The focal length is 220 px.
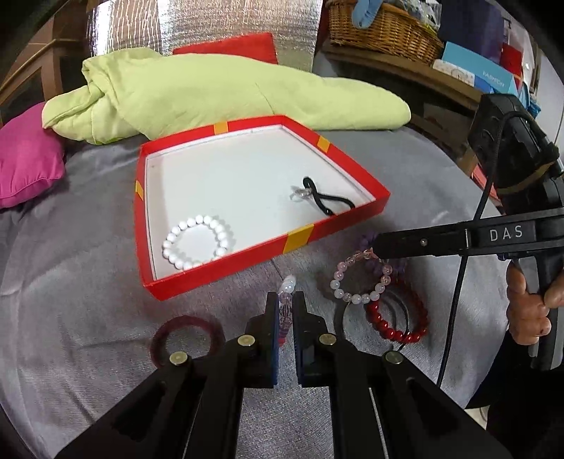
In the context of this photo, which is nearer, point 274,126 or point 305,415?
point 305,415

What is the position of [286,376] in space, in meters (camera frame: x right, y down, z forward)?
(0.003, 0.092, 0.131)

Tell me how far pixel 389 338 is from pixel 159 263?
0.689ft

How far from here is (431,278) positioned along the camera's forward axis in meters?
0.189

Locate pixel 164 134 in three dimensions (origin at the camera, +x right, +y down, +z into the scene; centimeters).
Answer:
(-20.2, -18.6, 29.8)

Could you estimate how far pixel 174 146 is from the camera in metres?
0.303

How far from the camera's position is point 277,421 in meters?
0.109

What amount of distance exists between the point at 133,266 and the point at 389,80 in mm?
1223

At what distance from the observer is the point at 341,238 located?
214 millimetres

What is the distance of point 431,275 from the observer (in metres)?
0.192

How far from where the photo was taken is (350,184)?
271 mm

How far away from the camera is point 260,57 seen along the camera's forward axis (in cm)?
62.4

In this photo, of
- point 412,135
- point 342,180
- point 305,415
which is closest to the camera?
point 305,415

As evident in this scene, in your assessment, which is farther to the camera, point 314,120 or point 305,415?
point 314,120

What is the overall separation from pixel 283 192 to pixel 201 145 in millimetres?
181

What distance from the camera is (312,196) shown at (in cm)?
24.6

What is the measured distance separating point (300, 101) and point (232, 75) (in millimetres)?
142
